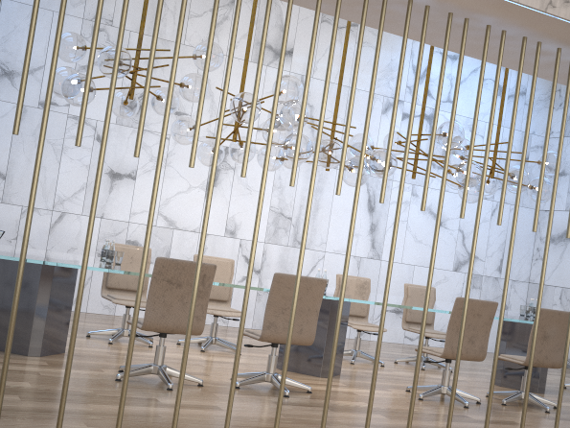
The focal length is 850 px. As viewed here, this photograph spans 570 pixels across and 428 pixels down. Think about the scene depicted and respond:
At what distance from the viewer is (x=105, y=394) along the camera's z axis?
5.97m

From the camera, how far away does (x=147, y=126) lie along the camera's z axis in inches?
451

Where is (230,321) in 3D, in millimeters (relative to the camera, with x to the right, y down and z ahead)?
(-770, 1512, 12037)

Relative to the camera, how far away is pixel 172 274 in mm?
6544

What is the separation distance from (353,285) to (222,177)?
2.69 metres

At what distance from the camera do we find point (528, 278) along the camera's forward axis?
14363 millimetres

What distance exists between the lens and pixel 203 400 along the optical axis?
627 centimetres

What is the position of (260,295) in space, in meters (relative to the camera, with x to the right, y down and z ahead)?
(-0.36, 1.16, 12.23)

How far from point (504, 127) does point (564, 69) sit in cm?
922

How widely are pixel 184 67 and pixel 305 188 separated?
8.10 feet

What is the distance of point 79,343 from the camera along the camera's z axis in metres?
8.31

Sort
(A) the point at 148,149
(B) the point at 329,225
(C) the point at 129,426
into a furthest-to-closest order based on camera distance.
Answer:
(B) the point at 329,225 → (A) the point at 148,149 → (C) the point at 129,426

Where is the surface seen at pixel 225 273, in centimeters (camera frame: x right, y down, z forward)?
(-67, 67, 965)

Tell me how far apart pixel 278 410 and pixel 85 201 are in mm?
7823

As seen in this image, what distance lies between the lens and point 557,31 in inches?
171

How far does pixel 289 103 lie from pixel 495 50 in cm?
309

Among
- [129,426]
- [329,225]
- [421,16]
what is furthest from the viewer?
[329,225]

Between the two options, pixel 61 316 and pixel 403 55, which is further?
pixel 61 316

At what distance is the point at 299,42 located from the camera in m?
12.4

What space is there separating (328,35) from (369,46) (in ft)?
2.36

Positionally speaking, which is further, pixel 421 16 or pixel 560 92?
pixel 560 92

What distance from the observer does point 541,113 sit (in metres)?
14.4

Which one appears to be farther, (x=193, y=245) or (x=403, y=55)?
(x=193, y=245)
